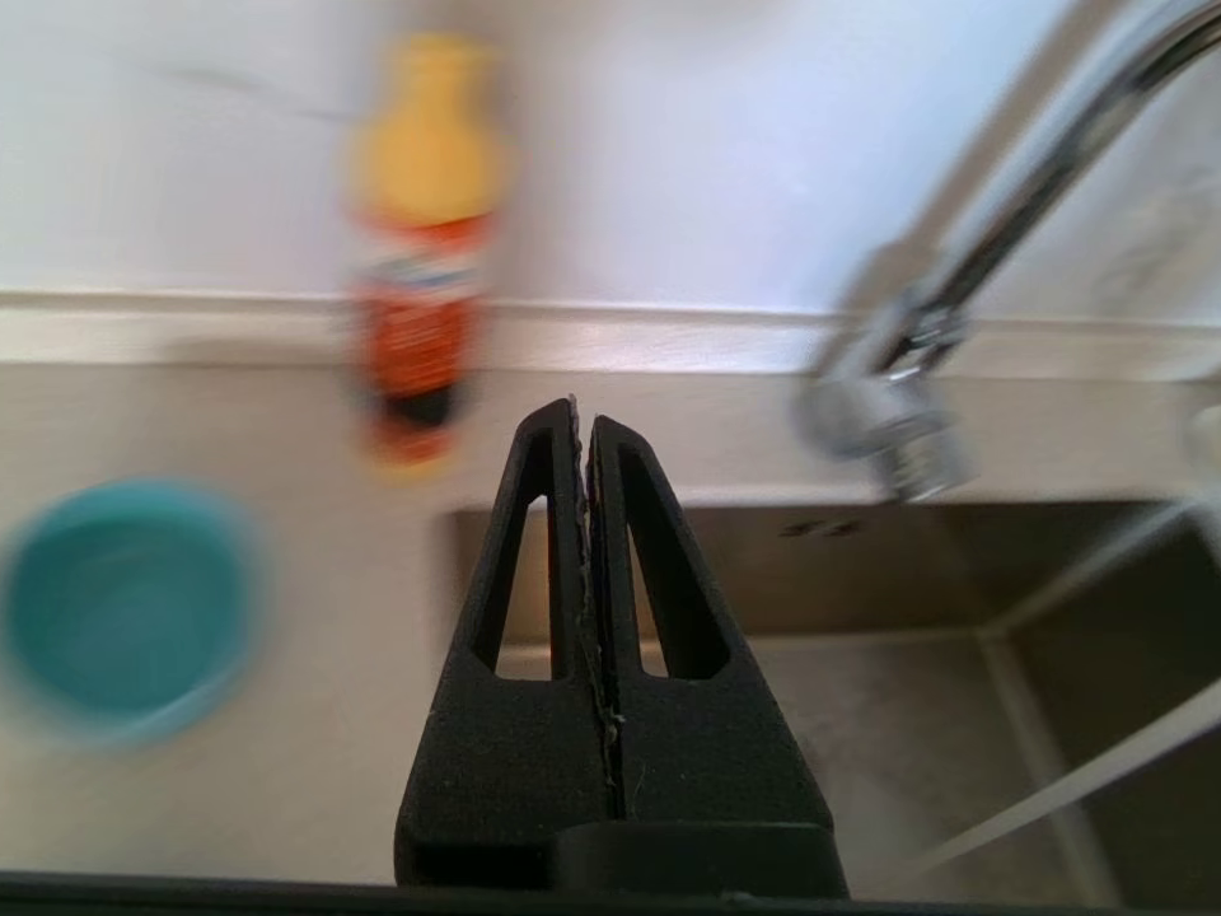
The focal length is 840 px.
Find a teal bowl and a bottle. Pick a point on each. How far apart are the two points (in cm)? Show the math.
Teal bowl: at (127, 583), depth ≈ 40.4 cm
Bottle: at (426, 148), depth ≈ 30.7 cm
Offset in the image plane ≈ 23.3 cm
Depth offset = 40.4 - 30.7 = 9.7 cm
Distance = √(offset in the image plane² + depth offset²) = √(23.3² + 9.7²) = 25.2 cm
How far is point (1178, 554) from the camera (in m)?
0.58
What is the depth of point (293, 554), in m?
0.43
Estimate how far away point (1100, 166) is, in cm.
45.5
